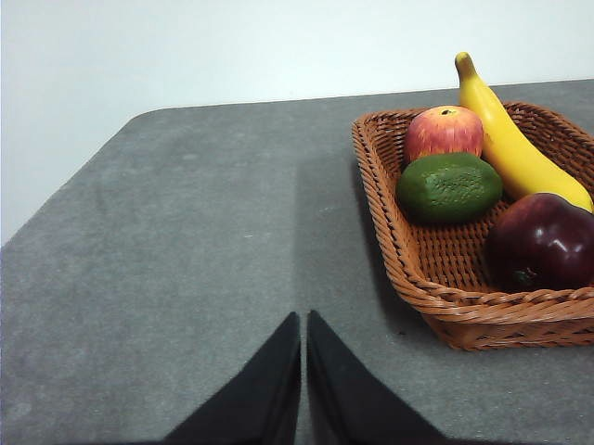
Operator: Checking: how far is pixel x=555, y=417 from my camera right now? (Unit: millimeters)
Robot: Approximately 216 mm.
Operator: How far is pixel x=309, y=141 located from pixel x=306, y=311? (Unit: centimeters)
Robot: My estimate is 31.1 cm.
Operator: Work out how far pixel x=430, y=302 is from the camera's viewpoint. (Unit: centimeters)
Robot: The camera is 20.7 cm from pixel x=430, y=302.
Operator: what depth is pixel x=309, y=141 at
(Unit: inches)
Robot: Around 21.7 in.
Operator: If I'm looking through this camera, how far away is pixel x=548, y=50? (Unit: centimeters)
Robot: About 67.9 cm from the camera.
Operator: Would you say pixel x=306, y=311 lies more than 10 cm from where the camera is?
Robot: Yep
